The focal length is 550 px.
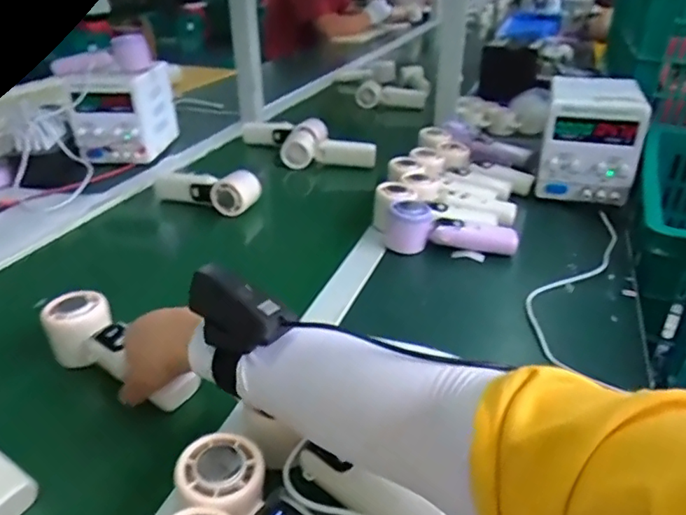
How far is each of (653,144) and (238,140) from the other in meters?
0.762

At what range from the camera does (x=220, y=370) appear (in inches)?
14.79

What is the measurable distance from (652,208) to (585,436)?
31.61 inches

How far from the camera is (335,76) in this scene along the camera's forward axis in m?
1.730

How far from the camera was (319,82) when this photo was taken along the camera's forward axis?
69.13 inches

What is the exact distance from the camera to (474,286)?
0.698 metres

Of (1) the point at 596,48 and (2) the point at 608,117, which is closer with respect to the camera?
(2) the point at 608,117

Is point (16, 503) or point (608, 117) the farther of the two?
point (608, 117)

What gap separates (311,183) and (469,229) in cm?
40.7

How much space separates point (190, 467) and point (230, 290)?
117 millimetres

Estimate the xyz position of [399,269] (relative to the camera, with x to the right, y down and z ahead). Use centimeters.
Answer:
(7.2, 1.5, 70.8)

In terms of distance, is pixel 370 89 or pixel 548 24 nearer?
pixel 370 89

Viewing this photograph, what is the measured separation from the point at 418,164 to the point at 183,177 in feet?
1.188

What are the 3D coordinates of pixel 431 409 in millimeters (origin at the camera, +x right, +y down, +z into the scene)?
(47, 81, 293)

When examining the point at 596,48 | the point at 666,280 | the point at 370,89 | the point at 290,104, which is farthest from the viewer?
the point at 596,48

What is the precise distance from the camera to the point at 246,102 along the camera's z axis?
1.242 m

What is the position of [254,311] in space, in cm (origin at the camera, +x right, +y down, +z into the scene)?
(-5.4, 3.3, 33.6)

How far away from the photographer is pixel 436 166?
0.856 metres

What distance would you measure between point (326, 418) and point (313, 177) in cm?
72.6

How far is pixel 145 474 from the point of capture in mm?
805

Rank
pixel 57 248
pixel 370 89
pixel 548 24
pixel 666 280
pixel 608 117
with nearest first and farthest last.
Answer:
pixel 666 280 → pixel 608 117 → pixel 57 248 → pixel 370 89 → pixel 548 24

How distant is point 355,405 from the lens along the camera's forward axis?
32.0 centimetres

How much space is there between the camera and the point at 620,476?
193mm
